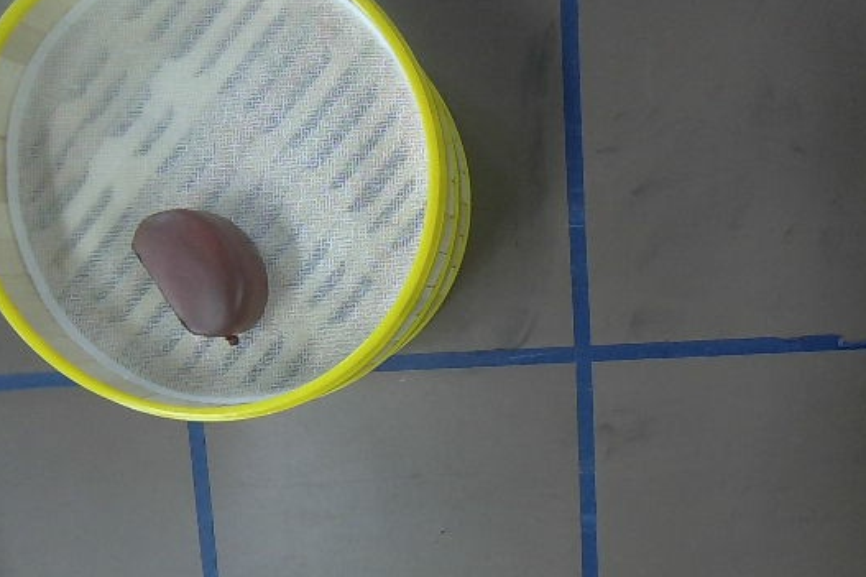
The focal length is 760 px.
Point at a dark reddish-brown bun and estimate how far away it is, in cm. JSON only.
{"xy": [201, 272], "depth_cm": 34.6}
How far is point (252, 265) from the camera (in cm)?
36.6
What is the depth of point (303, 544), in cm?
48.4
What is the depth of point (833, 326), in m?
0.454
